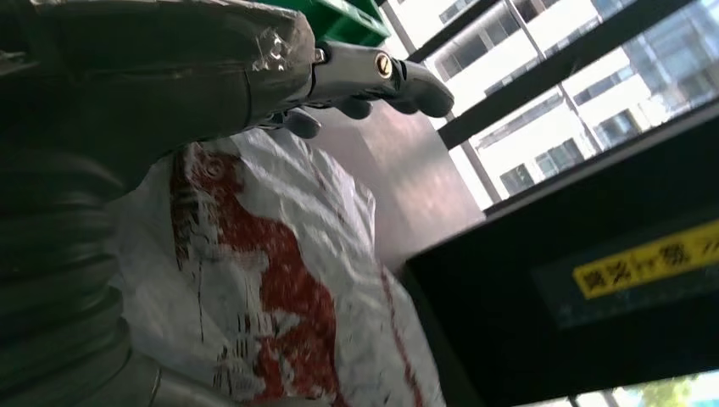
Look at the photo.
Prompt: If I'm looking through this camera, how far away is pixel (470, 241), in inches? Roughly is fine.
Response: Depth: 11 inches.

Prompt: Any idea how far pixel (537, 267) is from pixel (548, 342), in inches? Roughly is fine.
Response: Approximately 2 inches.

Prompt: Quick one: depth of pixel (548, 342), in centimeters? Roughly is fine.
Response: Somewhere near 26 centimeters.

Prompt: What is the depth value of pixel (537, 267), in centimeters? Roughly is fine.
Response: Looks like 25 centimeters.

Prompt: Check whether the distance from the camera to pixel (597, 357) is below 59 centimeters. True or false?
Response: true

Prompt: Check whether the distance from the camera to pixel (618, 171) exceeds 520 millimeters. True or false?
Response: false

